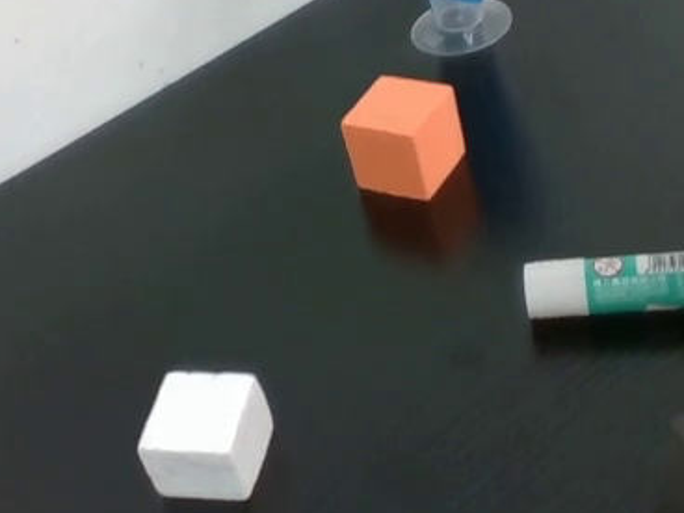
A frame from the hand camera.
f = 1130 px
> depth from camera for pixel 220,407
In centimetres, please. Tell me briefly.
Depth: 39.3 centimeters.
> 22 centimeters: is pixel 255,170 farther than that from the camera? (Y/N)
Y
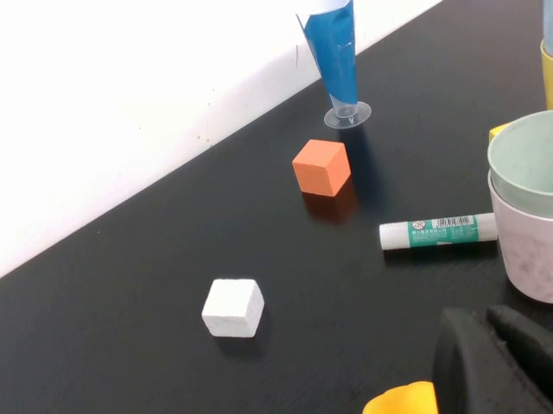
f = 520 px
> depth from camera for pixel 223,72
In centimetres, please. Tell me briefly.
Depth: 61.0 centimeters.
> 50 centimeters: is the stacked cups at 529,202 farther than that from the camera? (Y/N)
N
